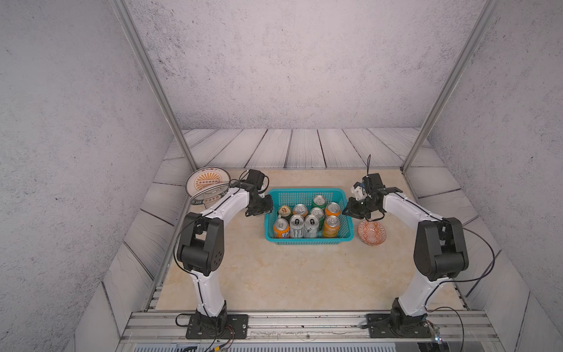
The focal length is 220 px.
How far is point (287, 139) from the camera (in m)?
1.121
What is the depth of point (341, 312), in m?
0.790
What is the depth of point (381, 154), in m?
1.200
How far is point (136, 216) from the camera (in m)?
0.790
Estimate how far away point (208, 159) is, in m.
1.226
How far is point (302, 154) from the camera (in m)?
1.198
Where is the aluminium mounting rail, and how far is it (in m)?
(261, 327), 0.757 m
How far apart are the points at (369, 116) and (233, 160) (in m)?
0.727
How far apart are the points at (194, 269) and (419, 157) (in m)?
1.162
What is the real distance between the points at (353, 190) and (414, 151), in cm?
49.6
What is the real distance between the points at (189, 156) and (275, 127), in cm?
49.1
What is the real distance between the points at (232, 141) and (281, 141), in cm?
25.4
